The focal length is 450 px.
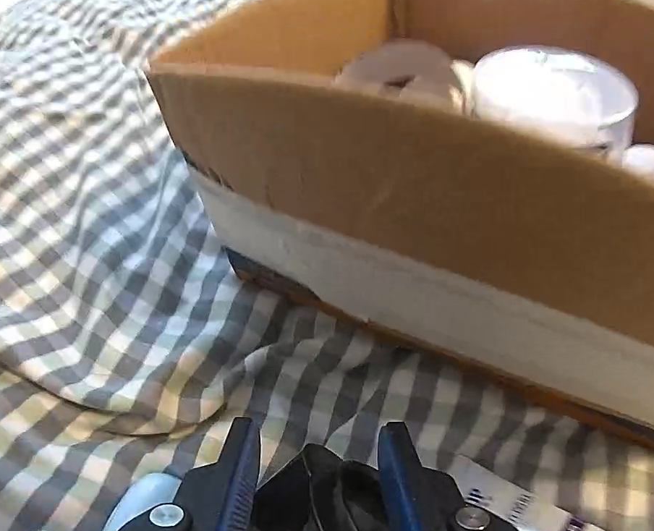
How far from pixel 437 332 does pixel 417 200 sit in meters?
0.054

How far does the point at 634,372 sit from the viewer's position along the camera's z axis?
0.105m

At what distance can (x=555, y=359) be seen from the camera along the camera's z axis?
12.0cm

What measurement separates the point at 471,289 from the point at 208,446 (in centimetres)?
11.3

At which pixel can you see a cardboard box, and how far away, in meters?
[465,208], 0.100 meters

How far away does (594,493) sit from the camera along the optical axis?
0.390ft

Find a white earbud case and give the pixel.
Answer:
[147,494]

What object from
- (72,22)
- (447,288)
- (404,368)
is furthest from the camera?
(72,22)

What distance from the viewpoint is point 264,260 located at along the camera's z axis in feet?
0.568

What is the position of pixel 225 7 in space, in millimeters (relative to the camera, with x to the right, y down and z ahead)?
(-101, -267, 395)

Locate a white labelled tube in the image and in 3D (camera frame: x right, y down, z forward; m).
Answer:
[523, 505], at (0.067, 0.079, 0.124)

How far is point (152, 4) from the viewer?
0.379 meters

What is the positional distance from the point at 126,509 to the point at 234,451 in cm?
6.2

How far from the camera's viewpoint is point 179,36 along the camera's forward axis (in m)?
0.342

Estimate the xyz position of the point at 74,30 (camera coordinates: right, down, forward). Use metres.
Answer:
(-0.224, -0.221, 0.317)

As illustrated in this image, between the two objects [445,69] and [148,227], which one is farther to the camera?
[148,227]

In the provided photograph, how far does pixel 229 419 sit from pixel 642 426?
0.519ft

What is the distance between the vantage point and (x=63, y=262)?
0.193 m

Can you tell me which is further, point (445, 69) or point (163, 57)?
point (445, 69)

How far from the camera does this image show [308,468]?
11.0 centimetres
